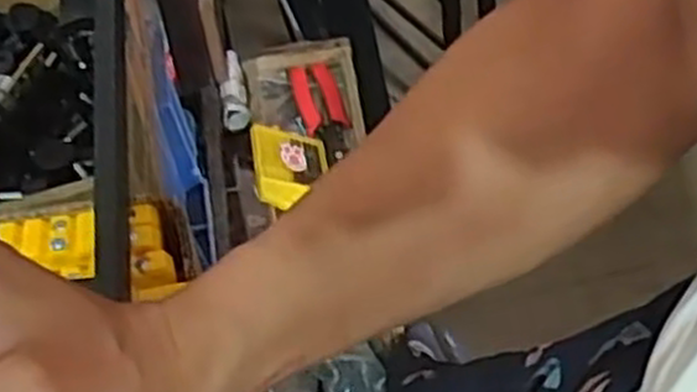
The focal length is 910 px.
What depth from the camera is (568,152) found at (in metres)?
0.330

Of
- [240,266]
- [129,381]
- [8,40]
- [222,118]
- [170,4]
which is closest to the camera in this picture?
[129,381]

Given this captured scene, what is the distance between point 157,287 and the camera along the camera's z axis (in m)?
0.544

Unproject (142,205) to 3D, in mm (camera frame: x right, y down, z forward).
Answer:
(-128, 7, 575)

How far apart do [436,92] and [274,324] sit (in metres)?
0.109

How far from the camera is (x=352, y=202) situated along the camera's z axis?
1.028ft

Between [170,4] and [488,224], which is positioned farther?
[170,4]

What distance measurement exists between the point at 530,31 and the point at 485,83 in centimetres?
2.6

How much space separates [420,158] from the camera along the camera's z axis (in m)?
0.321

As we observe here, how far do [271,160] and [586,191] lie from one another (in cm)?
64.8

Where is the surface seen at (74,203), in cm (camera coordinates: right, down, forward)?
(-17.2, 0.5, 58.3)

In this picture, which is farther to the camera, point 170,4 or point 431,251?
point 170,4

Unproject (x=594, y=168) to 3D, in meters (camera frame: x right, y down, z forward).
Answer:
(0.092, -0.010, 0.334)

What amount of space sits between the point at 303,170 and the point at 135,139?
1.049 feet

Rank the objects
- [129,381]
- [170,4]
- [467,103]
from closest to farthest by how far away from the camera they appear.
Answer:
[129,381] < [467,103] < [170,4]

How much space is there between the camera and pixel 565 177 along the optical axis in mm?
331

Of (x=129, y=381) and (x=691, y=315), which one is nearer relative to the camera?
(x=129, y=381)

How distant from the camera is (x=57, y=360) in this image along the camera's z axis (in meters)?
0.254

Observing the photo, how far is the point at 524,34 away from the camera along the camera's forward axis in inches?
13.48

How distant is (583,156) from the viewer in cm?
33.2

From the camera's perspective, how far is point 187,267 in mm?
549

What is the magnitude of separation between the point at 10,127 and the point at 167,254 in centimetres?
22.5

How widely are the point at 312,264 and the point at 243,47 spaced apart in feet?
5.670
